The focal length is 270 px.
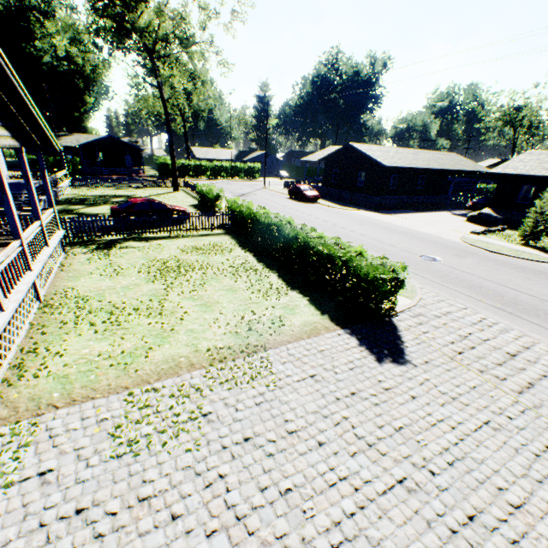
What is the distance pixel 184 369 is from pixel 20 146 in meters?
9.05

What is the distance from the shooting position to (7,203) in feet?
24.5

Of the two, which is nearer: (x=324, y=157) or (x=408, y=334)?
(x=408, y=334)

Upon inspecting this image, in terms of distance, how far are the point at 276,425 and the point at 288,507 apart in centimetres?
132

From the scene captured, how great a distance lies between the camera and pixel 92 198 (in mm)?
26672

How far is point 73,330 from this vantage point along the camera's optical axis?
24.7ft

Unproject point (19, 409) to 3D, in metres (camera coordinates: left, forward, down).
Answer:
(4.83, 5.20, 2.58)

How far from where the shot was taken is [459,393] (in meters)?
6.18

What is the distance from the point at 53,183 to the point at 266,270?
2310 centimetres

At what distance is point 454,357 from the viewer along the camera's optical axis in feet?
24.1

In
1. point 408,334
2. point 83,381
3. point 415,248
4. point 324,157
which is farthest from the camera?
point 324,157

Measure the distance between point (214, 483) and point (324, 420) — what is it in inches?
88.4

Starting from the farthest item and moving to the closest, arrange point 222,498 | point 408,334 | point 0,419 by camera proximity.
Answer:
point 408,334
point 0,419
point 222,498

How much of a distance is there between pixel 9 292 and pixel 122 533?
6379 millimetres

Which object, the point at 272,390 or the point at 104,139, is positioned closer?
the point at 272,390

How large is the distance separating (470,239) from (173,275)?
1985 cm

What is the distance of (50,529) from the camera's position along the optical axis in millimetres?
3609

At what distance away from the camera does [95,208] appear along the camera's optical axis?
22.4 m

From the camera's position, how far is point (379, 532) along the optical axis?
12.4 ft

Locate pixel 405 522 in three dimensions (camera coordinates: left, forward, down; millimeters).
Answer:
(-1868, 3895, 3536)

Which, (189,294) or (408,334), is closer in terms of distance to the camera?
(408,334)

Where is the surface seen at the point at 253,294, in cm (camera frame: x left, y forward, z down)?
(74, 1007, 74)

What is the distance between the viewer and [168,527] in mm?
3693
